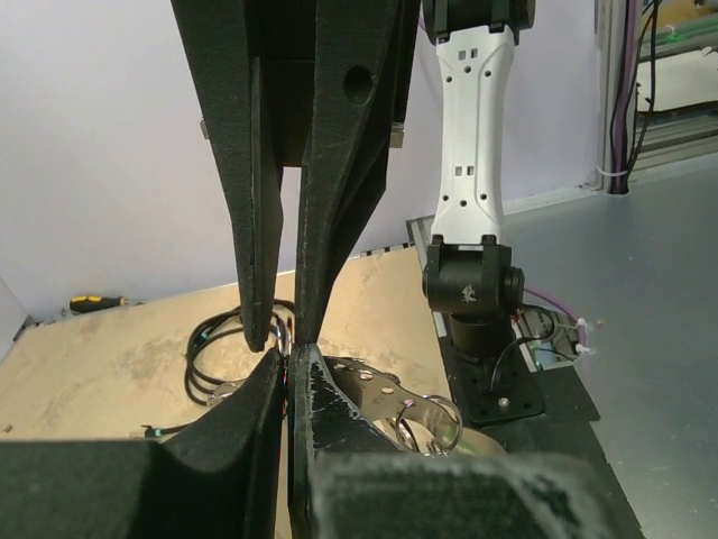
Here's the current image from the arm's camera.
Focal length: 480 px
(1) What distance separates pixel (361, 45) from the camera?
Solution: approx. 0.120 metres
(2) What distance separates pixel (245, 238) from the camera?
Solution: approx. 0.133 metres
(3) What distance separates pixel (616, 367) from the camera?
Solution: approx. 0.485 metres
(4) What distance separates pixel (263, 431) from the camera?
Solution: approx. 0.086 metres
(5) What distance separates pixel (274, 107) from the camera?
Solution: approx. 0.139 metres
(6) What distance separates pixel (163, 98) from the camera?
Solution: approx. 0.655 metres
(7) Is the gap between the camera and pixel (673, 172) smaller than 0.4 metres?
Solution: no
